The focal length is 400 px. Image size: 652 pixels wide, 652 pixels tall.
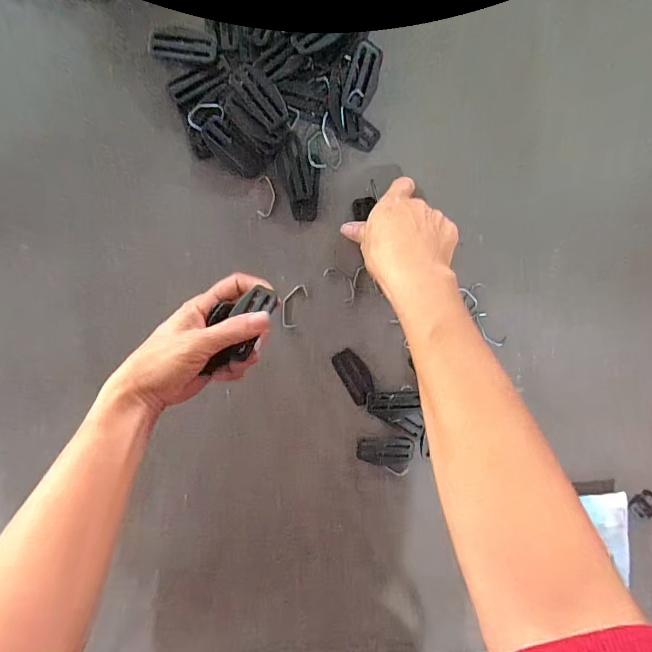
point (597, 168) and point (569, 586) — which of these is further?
point (597, 168)

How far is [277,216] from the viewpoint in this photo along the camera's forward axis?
38.0 cm

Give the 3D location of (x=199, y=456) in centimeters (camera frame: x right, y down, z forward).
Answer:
(-12.6, 13.0, 40.1)

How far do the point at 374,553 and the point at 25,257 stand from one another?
1.498ft

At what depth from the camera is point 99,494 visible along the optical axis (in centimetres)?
25.6

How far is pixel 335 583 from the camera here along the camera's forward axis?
0.428 metres

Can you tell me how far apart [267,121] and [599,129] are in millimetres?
314

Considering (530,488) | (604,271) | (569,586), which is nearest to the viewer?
(569,586)

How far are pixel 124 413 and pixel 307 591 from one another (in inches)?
11.44

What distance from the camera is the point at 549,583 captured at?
0.648ft

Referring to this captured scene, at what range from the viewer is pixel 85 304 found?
1.276ft

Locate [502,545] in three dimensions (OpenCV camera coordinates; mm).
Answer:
(95, 118, 216)

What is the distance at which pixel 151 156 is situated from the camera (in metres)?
0.370

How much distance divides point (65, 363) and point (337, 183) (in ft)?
1.029

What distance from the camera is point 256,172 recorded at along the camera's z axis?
37.1 cm

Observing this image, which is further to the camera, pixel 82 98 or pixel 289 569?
pixel 289 569

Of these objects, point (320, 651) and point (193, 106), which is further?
point (320, 651)

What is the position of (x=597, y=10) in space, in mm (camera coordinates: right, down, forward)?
(243, -283, 360)

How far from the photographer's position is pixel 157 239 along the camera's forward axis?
1.247 feet

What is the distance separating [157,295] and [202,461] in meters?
0.169

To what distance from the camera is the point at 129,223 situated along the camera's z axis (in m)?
0.379

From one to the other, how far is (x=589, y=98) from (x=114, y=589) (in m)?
0.667

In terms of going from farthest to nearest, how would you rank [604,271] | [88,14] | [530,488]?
[604,271], [88,14], [530,488]
